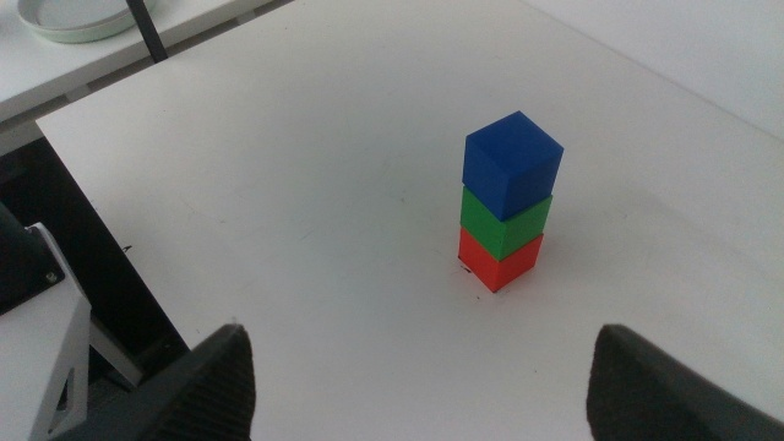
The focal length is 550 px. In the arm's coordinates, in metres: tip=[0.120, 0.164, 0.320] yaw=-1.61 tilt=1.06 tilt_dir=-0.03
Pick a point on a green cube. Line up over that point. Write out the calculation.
Green cube: at (502, 237)
Going straight down, the gripper lands: below the image
Gap right in the image ≈ 0.074 m
Gap up in the image ≈ 0.212 m
Image right, in the arm's axes = (cos(yaw), sin(yaw)) = (cos(-1.61), sin(-1.61)) = (-0.039, -0.999)
Image up, in the arm's axes = (-sin(yaw), cos(yaw)) = (0.999, -0.039)
Move = gap right × image right + gap up × image up = 0.074 × (-0.039, -0.999) + 0.212 × (0.999, -0.039) = (0.209, -0.082) m
New position = tip + move = (0.120, 0.164) + (0.209, -0.082) = (0.329, 0.082) m
Length of the move = √(0.209² + (-0.082)²) = 0.225 m
Lined up already (within 0.02 m)? 0.225 ≥ 0.02, so no
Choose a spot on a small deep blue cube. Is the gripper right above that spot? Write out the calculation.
Small deep blue cube: at (512, 152)
Going straight down, the gripper lands: below the image
Gap right in the image ≈ 0.073 m
Gap up in the image ≈ 0.232 m
Image right, in the arm's axes = (cos(yaw), sin(yaw)) = (cos(-1.61), sin(-1.61)) = (-0.039, -0.999)
Image up, in the arm's axes = (-sin(yaw), cos(yaw)) = (0.999, -0.039)
Move = gap right × image right + gap up × image up = 0.073 × (-0.039, -0.999) + 0.232 × (0.999, -0.039) = (0.229, -0.082) m
New position = tip + move = (0.120, 0.164) + (0.229, -0.082) = (0.349, 0.082) m
Length of the move = √(0.229² + (-0.082)²) = 0.243 m
Lined up (within 0.02 m)? 0.243 ≥ 0.02, so no
